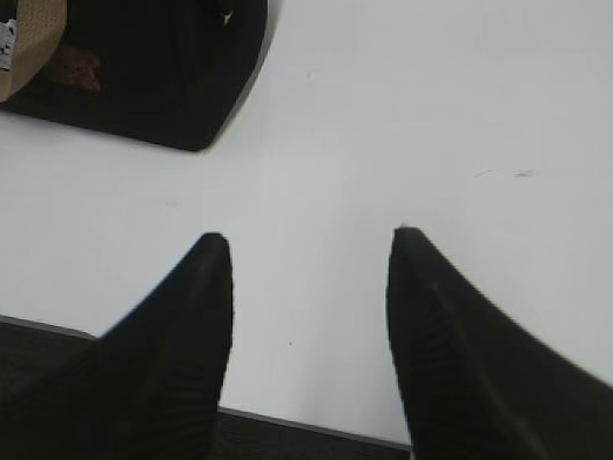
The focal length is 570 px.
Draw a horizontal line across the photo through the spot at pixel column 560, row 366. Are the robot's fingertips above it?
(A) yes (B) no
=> (A)
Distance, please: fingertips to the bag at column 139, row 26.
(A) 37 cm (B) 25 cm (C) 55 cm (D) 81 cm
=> (B)
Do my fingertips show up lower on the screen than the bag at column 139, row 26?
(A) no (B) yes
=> (B)
